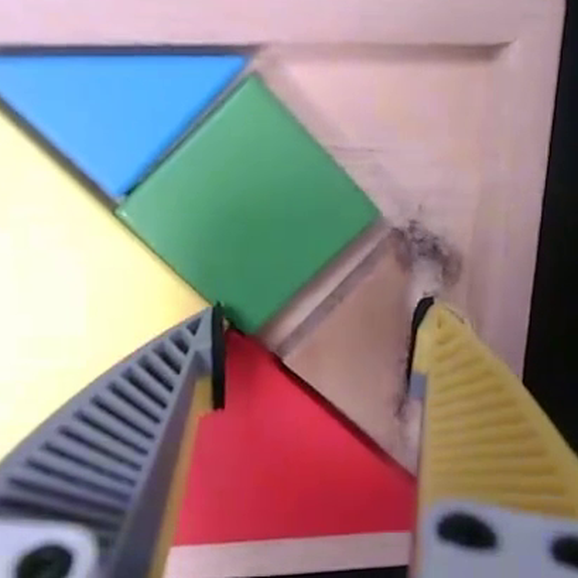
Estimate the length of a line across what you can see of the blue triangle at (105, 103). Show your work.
Real size ≈ 2.5 cm
Edges: (105, 52), (105, 192)
Apparent size = 192 - 52 = 140 px
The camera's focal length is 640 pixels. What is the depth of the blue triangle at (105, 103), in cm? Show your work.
Distance from the camera = focal length · real size / apparent size = 640 · 2.5 / 140 = 11.4 cm
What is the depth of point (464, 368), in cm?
10.6
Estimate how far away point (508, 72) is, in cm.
12.2
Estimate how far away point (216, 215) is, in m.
0.118
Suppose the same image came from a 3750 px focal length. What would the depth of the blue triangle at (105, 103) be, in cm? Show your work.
Distance from the camera = focal length · real size / apparent size = 3750 · 2.5 / 140 = 67.0 cm
